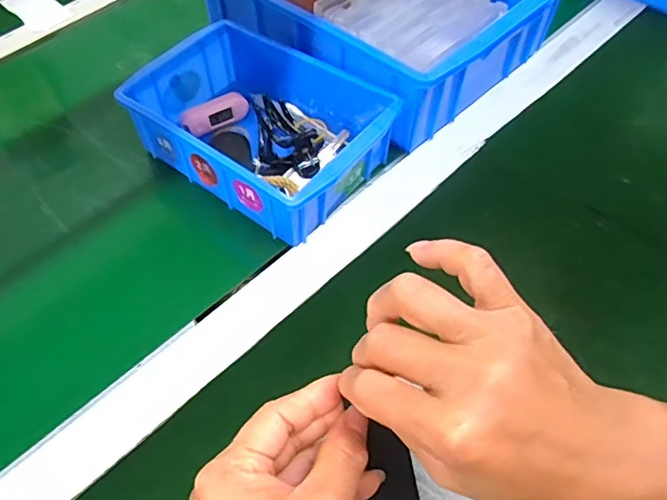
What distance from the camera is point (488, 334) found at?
0.218 metres

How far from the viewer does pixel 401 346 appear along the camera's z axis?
0.730 ft

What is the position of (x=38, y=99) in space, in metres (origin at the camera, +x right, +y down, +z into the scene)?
(-0.296, -0.151, 0.502)

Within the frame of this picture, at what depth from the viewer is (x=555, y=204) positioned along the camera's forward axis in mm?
429

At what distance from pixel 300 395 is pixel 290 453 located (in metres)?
0.029

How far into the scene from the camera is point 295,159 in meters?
0.420

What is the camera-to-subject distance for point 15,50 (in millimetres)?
544

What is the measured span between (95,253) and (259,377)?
203 mm

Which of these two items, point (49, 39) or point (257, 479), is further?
point (49, 39)

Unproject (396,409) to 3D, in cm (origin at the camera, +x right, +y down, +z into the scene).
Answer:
(2.4, 6.3, 21.5)

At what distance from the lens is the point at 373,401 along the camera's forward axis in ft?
0.724

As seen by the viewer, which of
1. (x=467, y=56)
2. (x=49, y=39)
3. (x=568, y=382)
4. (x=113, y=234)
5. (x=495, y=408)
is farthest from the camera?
(x=49, y=39)

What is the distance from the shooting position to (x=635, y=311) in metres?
0.375

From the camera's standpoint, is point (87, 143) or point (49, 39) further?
point (49, 39)

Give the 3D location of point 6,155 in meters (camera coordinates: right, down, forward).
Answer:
(-0.302, -0.087, 0.459)

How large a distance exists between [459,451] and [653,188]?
0.330 metres

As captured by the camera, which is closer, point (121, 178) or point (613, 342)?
point (613, 342)

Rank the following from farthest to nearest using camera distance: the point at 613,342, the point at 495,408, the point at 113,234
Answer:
the point at 113,234
the point at 613,342
the point at 495,408

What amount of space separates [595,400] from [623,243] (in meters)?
0.220

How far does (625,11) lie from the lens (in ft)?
1.909

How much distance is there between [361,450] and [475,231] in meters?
0.223

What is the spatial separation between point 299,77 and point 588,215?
0.253 metres

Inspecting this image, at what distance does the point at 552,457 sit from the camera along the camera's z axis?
0.685 feet
